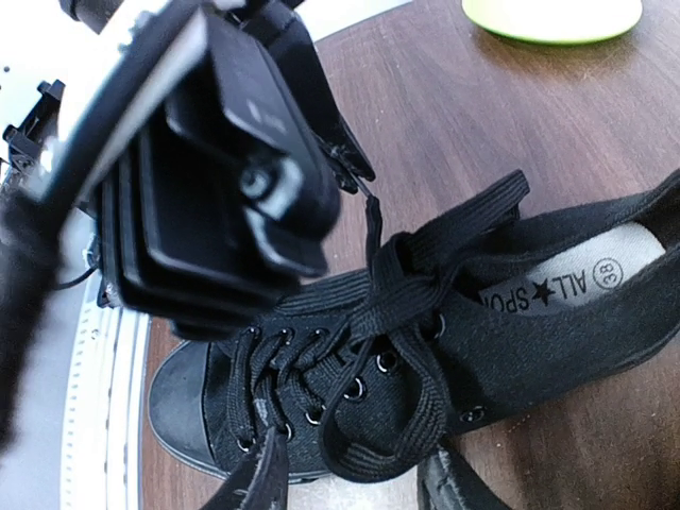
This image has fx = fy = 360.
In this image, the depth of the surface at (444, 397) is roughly 4 in.
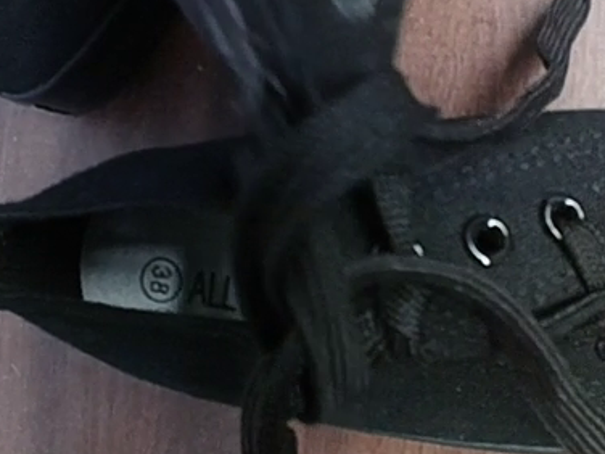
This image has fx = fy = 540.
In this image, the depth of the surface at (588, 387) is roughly 4 in.
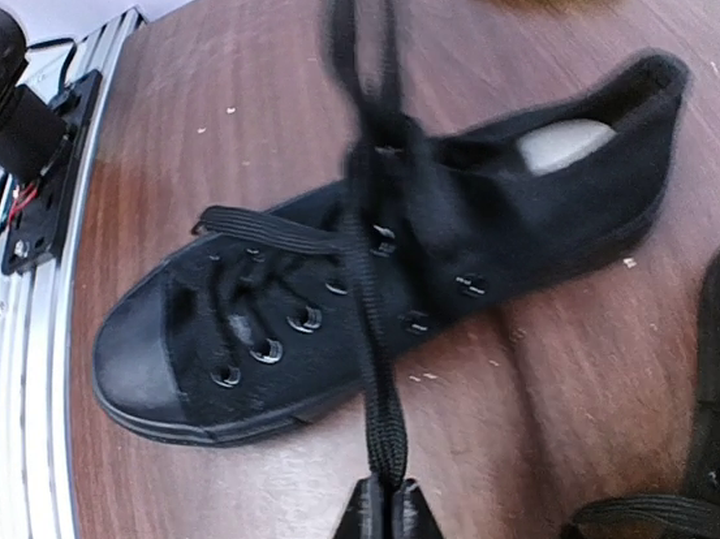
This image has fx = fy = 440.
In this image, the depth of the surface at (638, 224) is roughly 5 in.
